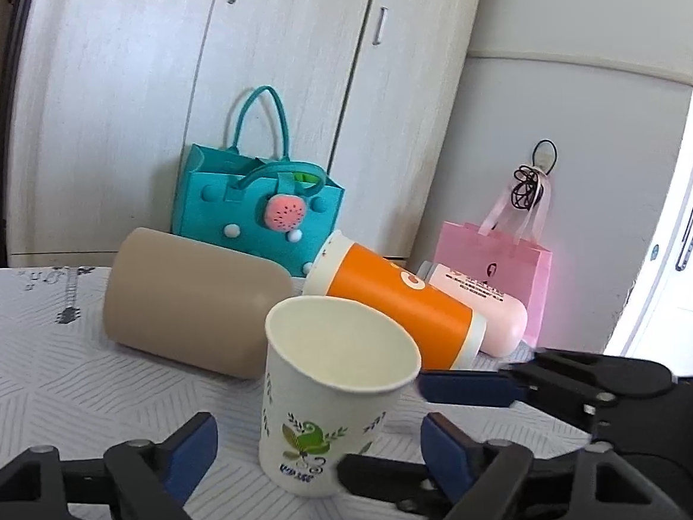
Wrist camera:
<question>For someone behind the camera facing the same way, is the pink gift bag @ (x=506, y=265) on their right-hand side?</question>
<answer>Yes</answer>
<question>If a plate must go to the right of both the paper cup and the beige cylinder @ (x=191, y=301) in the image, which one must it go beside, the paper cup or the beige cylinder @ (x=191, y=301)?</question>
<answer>The paper cup</answer>
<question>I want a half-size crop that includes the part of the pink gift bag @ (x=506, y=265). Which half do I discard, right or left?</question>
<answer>Left</answer>
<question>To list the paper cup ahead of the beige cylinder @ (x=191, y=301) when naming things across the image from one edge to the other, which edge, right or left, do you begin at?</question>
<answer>Right</answer>
